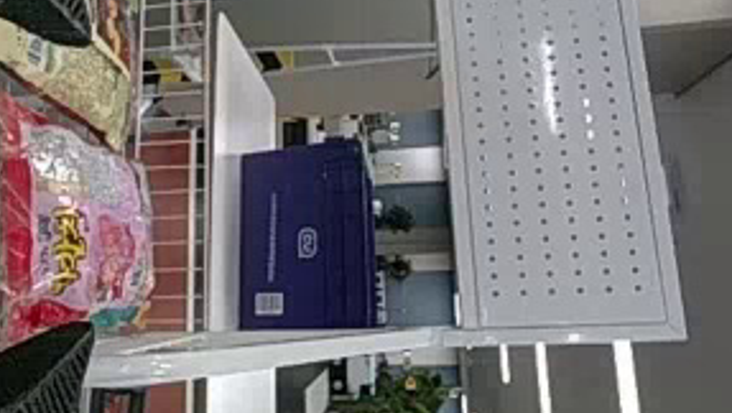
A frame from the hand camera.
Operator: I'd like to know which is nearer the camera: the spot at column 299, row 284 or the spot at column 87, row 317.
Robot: The spot at column 87, row 317.
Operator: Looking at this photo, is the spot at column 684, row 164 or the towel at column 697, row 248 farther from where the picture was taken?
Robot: I don't see the towel anywhere in the frame.
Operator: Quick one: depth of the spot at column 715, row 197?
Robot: 8.9 ft.
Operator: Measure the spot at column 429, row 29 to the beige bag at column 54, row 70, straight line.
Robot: 7.0 ft.
